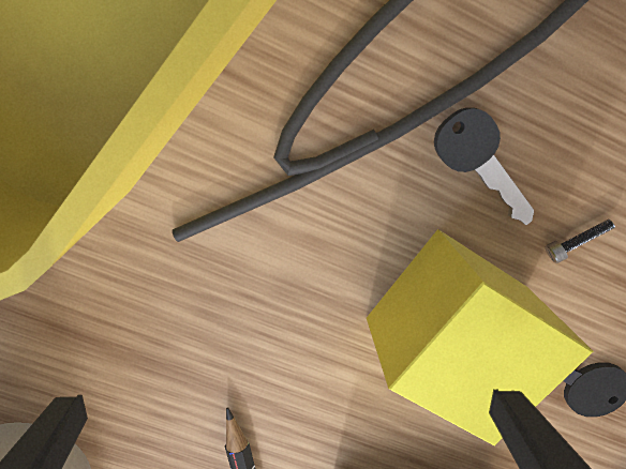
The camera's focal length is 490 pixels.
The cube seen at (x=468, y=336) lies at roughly 5.6 inches from the camera.
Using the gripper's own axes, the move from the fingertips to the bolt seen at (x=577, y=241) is 4.1 inches right, 0.8 inches up and 2.3 inches forward.
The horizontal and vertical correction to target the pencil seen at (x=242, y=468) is 0.7 inches left and 3.2 inches down.
